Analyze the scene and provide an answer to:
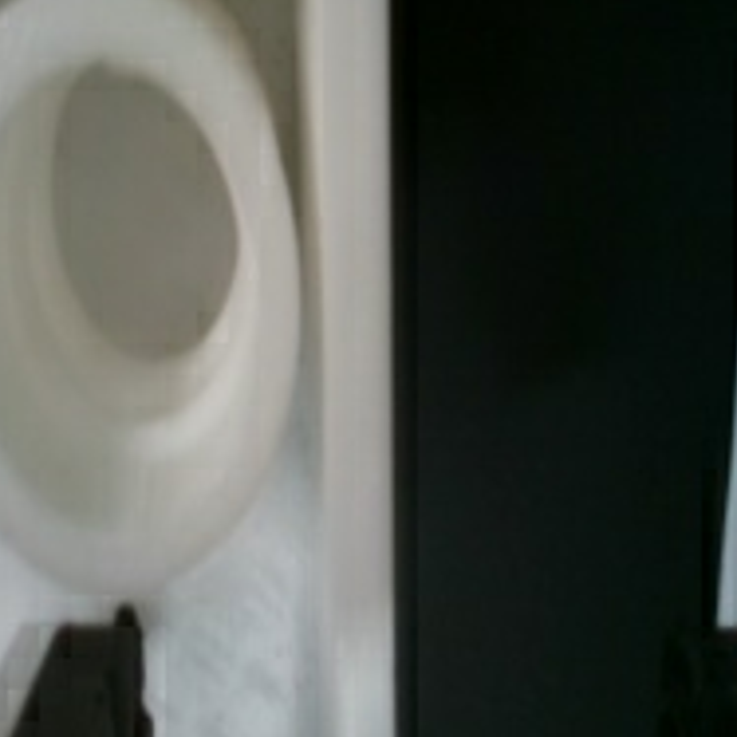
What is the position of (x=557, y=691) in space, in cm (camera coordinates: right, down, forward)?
(3.2, 3.0, 10.6)

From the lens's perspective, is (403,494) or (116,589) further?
(403,494)

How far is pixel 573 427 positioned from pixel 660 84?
34 millimetres

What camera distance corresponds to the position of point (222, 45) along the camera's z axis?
6.0cm

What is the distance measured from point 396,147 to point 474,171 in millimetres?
13

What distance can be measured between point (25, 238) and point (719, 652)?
0.087 meters

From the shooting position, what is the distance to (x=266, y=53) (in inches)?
3.20

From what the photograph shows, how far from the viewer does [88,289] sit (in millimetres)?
82

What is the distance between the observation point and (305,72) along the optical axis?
0.271 ft

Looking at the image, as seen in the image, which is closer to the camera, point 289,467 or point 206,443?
point 206,443

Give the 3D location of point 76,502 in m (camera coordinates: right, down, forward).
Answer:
(-0.031, 0.008, 0.067)

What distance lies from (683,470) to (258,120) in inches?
3.53

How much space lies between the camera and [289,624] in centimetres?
10.1

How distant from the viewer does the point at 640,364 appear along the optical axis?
108 mm

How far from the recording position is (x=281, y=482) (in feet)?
0.314

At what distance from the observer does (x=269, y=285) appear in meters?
0.067

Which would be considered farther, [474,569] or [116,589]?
[474,569]

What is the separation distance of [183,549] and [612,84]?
0.073m

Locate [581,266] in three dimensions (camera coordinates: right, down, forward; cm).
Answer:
(3.5, -0.9, 10.2)

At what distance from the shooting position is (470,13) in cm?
8.9

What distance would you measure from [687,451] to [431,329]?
0.052 meters
